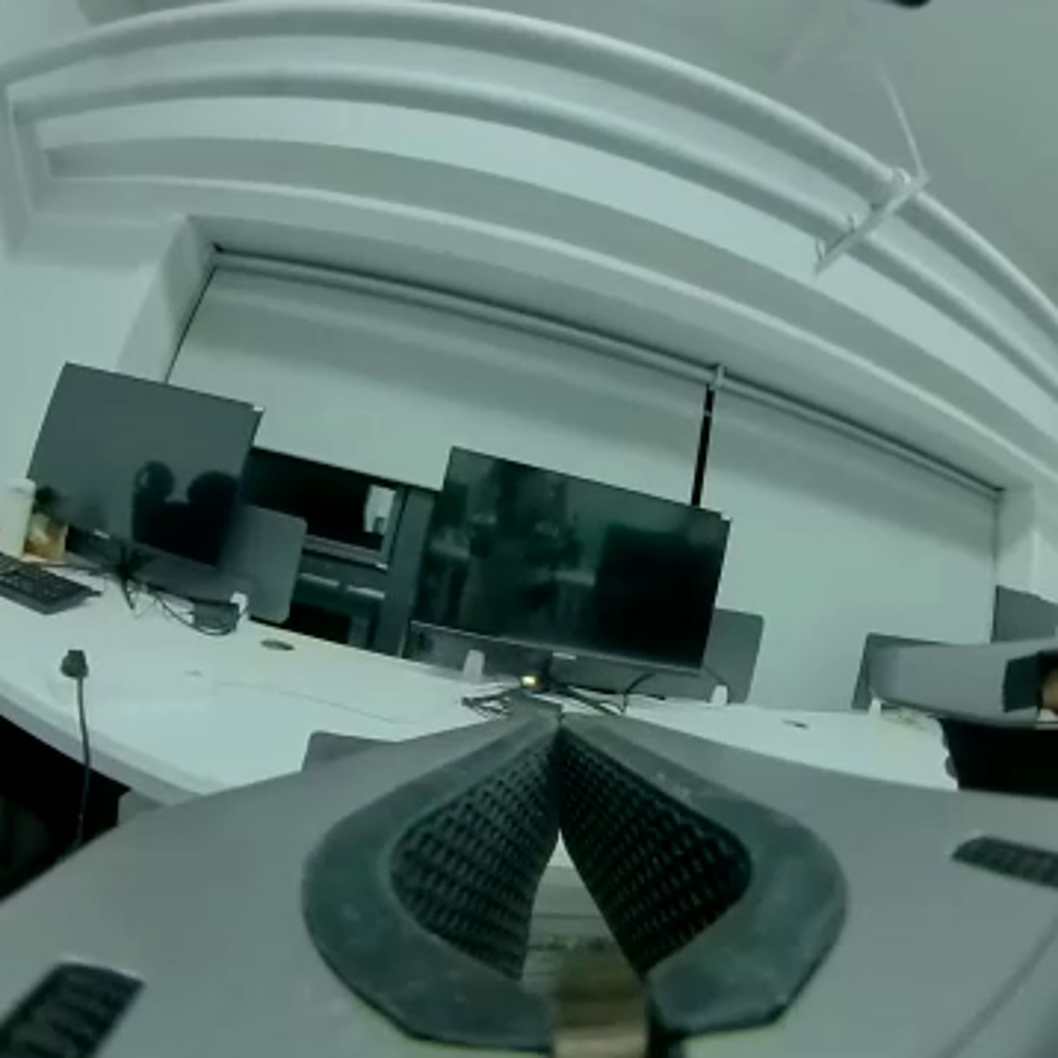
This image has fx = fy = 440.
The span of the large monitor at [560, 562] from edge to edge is 33.7 centimetres.
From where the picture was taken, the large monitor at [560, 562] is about 85.4 centimetres away.
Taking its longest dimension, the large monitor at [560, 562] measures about 59.9 centimetres.
